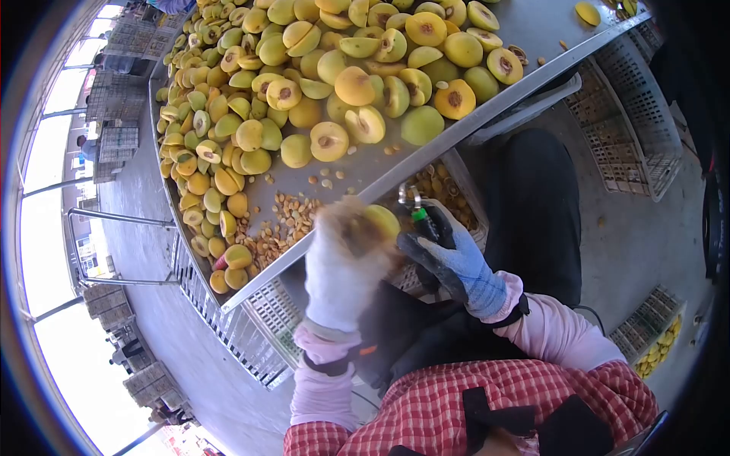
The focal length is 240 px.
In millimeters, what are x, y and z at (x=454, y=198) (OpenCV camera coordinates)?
(271, -85, 686)

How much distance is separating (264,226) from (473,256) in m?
0.385

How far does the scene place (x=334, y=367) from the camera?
0.860ft

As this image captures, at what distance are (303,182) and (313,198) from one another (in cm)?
3.5

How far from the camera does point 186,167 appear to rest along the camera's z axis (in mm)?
386

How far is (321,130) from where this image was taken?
0.330 m

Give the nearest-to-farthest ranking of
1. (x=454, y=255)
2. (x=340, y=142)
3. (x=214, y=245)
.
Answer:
(x=454, y=255), (x=340, y=142), (x=214, y=245)

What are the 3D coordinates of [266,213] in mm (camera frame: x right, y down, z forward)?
(-198, -26, 439)

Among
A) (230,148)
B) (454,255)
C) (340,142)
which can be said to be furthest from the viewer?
(230,148)

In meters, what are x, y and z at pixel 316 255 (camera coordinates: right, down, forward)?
(-0.052, 0.031, 0.243)

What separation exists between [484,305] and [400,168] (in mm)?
195

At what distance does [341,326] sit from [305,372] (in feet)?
0.328

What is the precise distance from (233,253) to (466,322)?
0.452 metres

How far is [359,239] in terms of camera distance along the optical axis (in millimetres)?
277

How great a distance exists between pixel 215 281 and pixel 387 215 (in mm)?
468

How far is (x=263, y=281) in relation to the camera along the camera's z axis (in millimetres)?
404

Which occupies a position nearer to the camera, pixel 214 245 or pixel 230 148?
pixel 230 148

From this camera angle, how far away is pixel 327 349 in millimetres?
239

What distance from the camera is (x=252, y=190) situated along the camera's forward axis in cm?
44.1

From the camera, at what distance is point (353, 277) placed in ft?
0.784

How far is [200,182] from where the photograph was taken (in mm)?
425

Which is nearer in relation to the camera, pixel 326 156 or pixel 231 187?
pixel 326 156

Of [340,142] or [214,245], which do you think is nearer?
[340,142]
